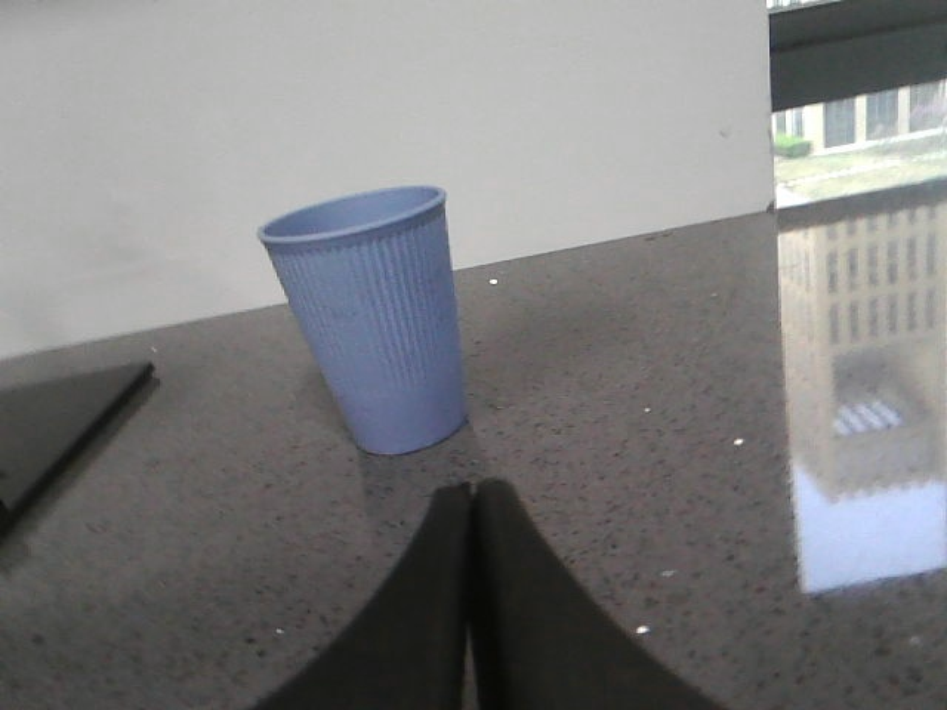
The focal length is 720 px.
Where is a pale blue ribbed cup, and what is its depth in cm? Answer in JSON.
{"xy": [360, 259], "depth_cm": 28.4}
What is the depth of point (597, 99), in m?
0.54
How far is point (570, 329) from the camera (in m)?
0.43
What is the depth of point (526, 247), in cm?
58.1
